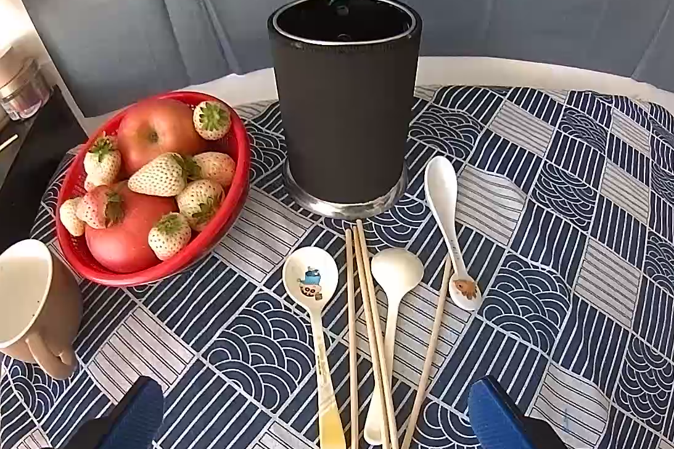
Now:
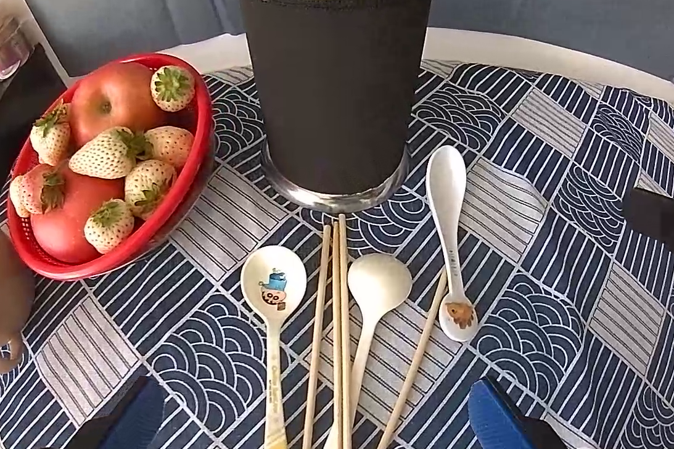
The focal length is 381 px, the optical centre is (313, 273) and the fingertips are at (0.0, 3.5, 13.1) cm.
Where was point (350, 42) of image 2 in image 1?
[362, 80]
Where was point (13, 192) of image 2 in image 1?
[64, 214]
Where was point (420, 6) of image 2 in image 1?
[413, 47]
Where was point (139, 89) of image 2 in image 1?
[183, 121]
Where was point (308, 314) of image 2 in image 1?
[341, 301]
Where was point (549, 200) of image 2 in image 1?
[528, 193]
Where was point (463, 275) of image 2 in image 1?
[464, 259]
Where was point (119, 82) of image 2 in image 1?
[165, 115]
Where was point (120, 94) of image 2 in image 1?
[167, 125]
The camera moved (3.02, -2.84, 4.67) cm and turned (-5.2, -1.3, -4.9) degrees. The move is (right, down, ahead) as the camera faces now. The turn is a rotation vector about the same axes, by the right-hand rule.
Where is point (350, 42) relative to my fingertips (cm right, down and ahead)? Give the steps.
Same point in image 1: (362, 80)
Lens distortion: too large to triangulate
Depth ≈ 15.3 cm
Right of the camera ≈ 1.7 cm
Down from the camera ≈ -10.7 cm
Offset = (right, down, depth) − fingertips = (1.7, -10.7, 15.3) − (0.0, 3.5, 13.1) = (1.7, -14.2, 2.2) cm
Would the fingertips close on that exact spot? no
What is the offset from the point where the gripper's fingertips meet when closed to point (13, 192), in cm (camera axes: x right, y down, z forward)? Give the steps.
Same point in image 1: (64, 214)
Lens distortion: too large to triangulate
Depth ≈ 21.1 cm
Right of the camera ≈ -22.1 cm
Down from the camera ≈ -5.9 cm
Offset = (right, down, depth) − fingertips = (-22.1, -5.9, 21.1) − (0.0, 3.5, 13.1) = (-22.1, -9.4, 8.0) cm
Would the fingertips close on that exact spot? no
